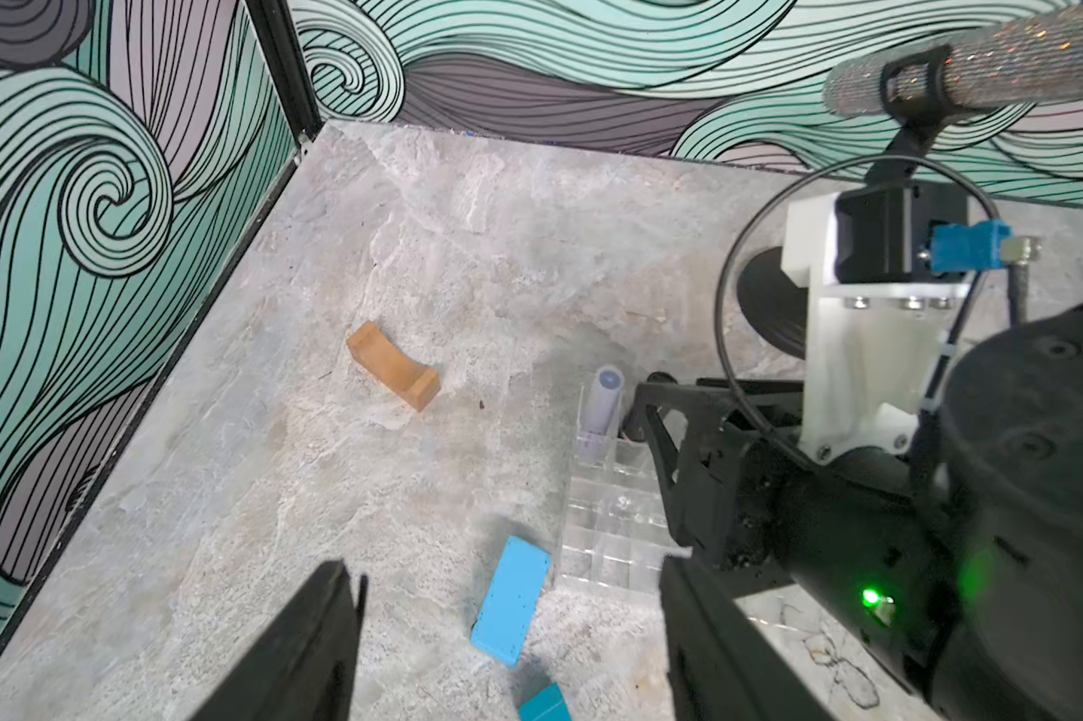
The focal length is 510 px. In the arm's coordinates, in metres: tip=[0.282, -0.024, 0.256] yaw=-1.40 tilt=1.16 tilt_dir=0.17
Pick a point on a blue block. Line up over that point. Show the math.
Blue block: pixel (510, 599)
Going straight down, the gripper lands at: (503, 691)
Offset right in the picture ≈ 0.004 m
Offset up in the picture ≈ 0.038 m
Picture right, in the arm's axes = (cos(yaw), sin(yaw)) = (cos(-1.40), sin(-1.40)) = (0.170, -0.985)
Picture up, in the arm's axes = (-sin(yaw), cos(yaw)) = (0.985, 0.170)
Move = offset right × picture right + offset up × picture up = 0.004 × (0.170, -0.985) + 0.038 × (0.985, 0.170) = (0.038, 0.003) m
Goal = tip + move = (0.282, -0.024) + (0.038, 0.003) = (0.320, -0.021) m
Distance to move = √(0.038² + 0.003²) = 0.038 m
Lined up before the move (within 0.02 m)? 0.038 ≥ 0.02, so no
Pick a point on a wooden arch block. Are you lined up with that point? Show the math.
Wooden arch block: pixel (392, 366)
Going straight down, the gripper lands at: (503, 691)
Offset right in the picture ≈ -0.087 m
Offset up in the picture ≈ 0.192 m
Picture right, in the arm's axes = (cos(yaw), sin(yaw)) = (cos(-1.40), sin(-1.40)) = (0.170, -0.985)
Picture up, in the arm's axes = (-sin(yaw), cos(yaw)) = (0.985, 0.170)
Move = offset right × picture right + offset up × picture up = -0.087 × (0.170, -0.985) + 0.192 × (0.985, 0.170) = (0.174, 0.118) m
Goal = tip + move = (0.282, -0.024) + (0.174, 0.118) = (0.456, 0.094) m
Distance to move = √(0.174² + 0.118²) = 0.210 m
Lined up (within 0.02 m)? 0.210 ≥ 0.02, so no
